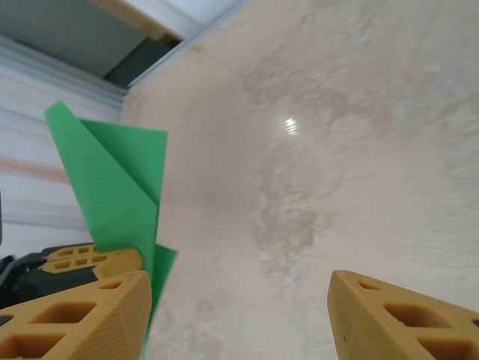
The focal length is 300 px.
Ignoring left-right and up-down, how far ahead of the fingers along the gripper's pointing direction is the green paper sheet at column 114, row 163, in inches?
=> about 4.6 inches
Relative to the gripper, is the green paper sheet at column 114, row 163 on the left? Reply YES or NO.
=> YES
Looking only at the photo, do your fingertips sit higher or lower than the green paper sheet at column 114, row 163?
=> lower
